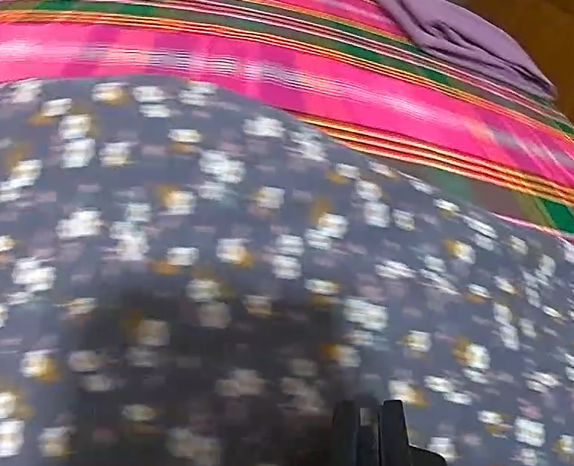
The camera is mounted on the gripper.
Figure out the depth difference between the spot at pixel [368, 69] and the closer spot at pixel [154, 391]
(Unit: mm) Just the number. 240
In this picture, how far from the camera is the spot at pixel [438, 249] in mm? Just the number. 175
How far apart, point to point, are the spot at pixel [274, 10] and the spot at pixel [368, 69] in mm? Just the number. 134
